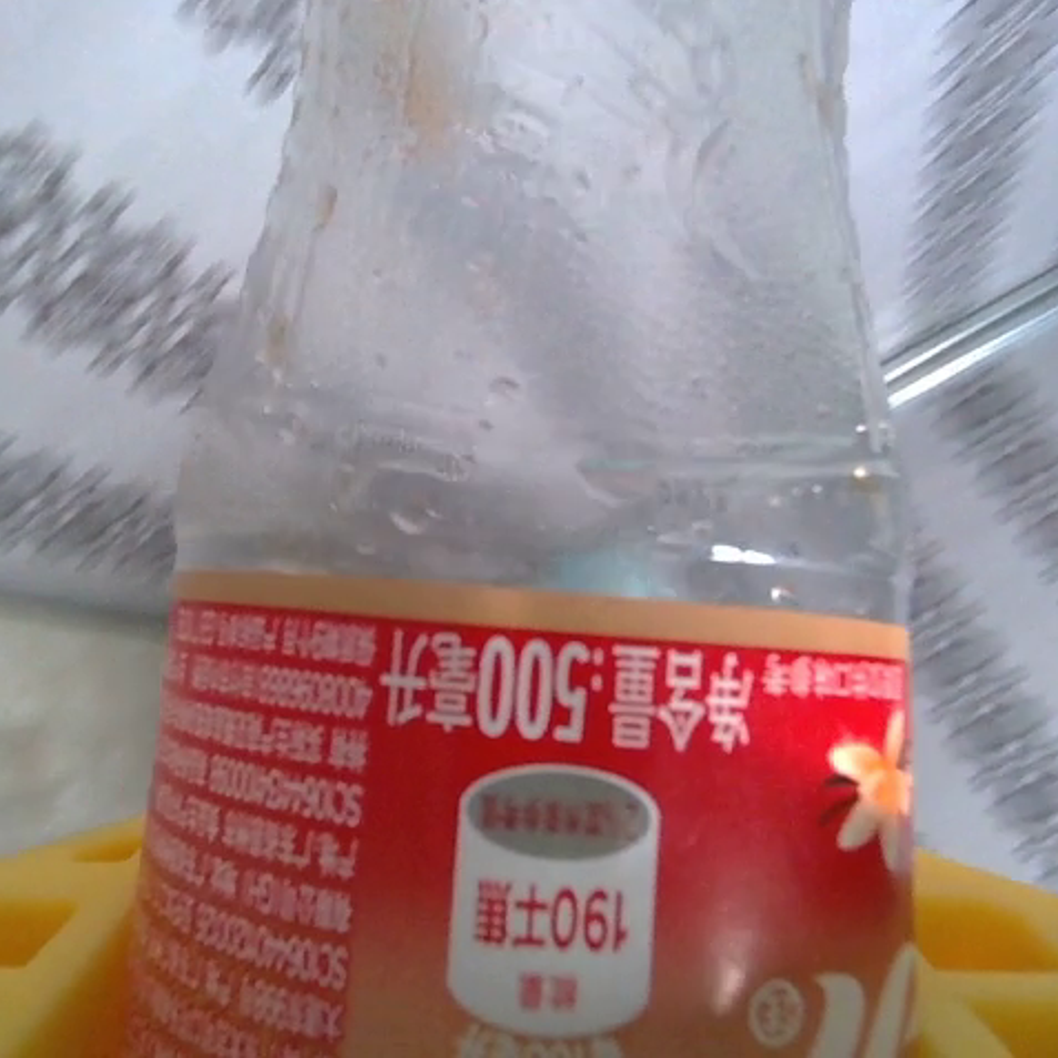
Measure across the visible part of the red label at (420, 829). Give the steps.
Physical span ≈ 5.2 cm
Endpoints: (149, 829), (908, 829)
Span in pixels = 908 - 149 = 759 px
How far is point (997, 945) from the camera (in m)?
0.069
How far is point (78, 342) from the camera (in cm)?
35.8
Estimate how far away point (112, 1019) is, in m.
0.064
